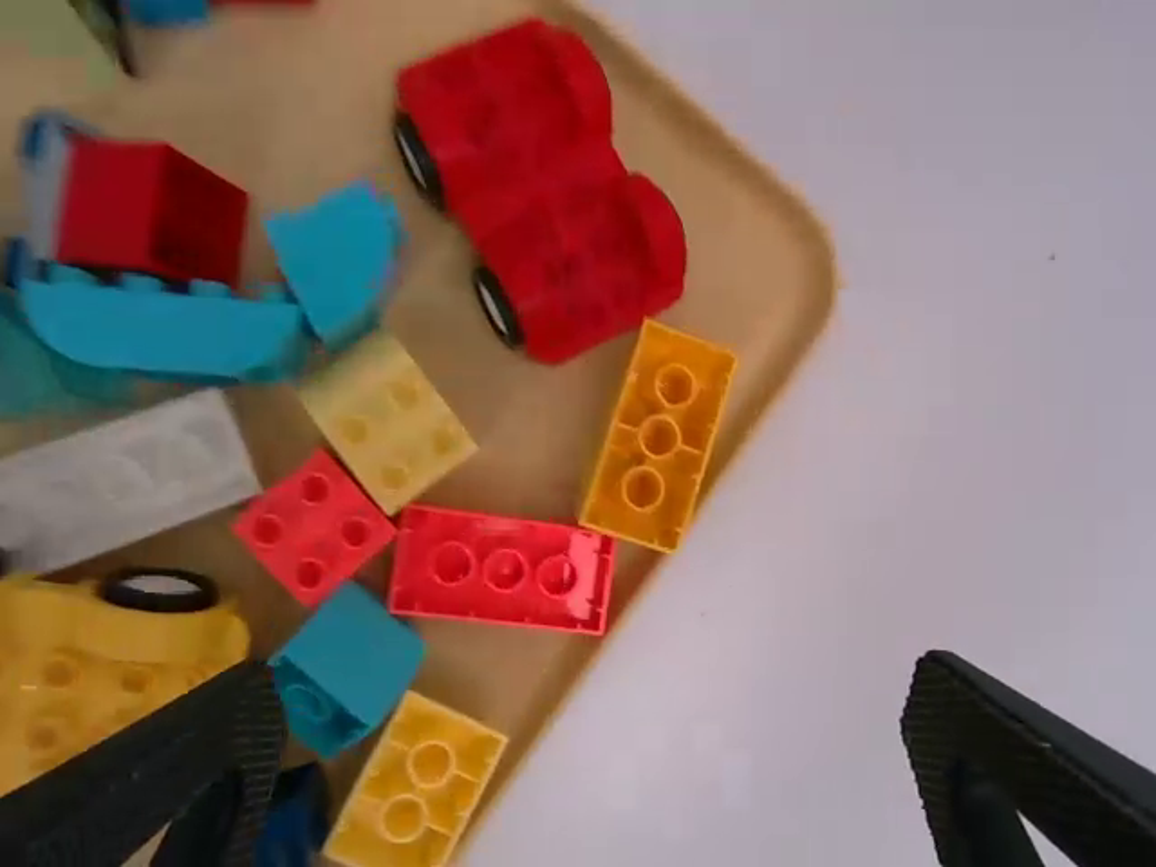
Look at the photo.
**Judging by the image, how wide do you think the yellow brick located at 371,401 is?
A. 1.9 cm
B. 8.6 cm
C. 3.1 cm
D. 5.2 cm**
C.

**To pick up the yellow block located at 660,438, how wide is it across?
A. 3.1 cm
B. 6.2 cm**
A.

**What is the longest measurement of the yellow brick located at 371,401?
A. 4.4 cm
B. 2.1 cm**
A.

**Can you estimate how long the yellow block located at 660,438 is?
A. 12.6 cm
B. 6.4 cm**
B.

**In three-dimensional space, how far apart are the yellow brick located at 371,401 and the yellow block located at 660,438?
A. 12.3 cm
B. 8.4 cm**
B.

**So how far away from us is the yellow brick located at 371,401 in this picture?
A. 9.5 cm
B. 82.9 cm
C. 19.6 cm
D. 40.3 cm**
C.

